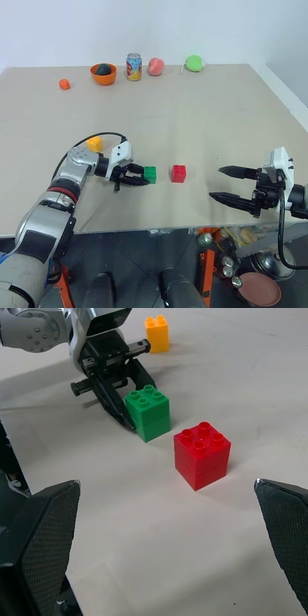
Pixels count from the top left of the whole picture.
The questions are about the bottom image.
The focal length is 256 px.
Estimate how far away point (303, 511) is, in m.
0.07
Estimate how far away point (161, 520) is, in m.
0.18
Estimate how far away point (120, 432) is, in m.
0.26
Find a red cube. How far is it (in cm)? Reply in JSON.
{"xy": [201, 454], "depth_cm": 17.9}
